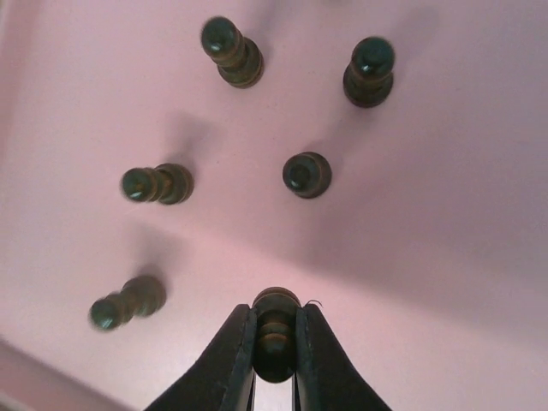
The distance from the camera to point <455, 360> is 4.3 in.
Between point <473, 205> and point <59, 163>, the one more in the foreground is point <473, 205>.
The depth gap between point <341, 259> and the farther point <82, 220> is 0.8 in.
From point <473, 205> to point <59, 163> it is 6.1 in.
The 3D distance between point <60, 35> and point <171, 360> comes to 5.4 in.
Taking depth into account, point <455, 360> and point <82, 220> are 5.8 in apart.
